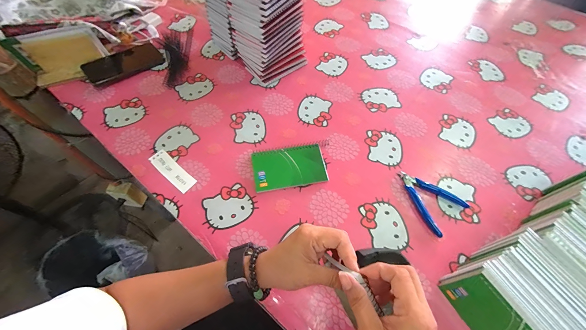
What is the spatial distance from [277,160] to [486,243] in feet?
1.232

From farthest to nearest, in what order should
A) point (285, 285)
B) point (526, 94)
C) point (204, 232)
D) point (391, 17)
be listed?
point (391, 17) → point (526, 94) → point (204, 232) → point (285, 285)

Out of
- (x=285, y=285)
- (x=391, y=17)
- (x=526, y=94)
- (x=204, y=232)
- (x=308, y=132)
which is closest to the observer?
(x=285, y=285)

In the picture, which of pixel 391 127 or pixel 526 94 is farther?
pixel 526 94

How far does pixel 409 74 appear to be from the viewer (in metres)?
0.597

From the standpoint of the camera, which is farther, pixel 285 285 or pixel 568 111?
pixel 568 111

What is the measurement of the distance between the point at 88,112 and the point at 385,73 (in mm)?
669

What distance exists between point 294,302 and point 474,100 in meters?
0.571

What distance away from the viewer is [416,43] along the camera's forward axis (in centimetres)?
66.0

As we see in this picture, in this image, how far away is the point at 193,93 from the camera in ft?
1.813

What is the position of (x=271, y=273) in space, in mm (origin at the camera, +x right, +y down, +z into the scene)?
(-23, 118, 268)

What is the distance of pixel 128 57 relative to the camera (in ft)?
1.981

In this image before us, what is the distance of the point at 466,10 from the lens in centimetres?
76.5

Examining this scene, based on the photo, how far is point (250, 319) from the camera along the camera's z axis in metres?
0.472

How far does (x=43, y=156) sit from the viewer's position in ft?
3.967

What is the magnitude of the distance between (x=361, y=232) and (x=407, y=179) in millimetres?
136

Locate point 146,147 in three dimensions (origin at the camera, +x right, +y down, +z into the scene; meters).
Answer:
(-0.285, -0.033, 0.480)

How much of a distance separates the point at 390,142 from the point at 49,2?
0.889 metres

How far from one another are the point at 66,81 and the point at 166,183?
1.246 ft

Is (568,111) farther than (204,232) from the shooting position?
Yes

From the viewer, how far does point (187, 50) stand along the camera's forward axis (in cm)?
61.4

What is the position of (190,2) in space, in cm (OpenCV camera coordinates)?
(-30.9, -48.6, 73.9)

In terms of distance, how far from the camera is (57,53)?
528 millimetres
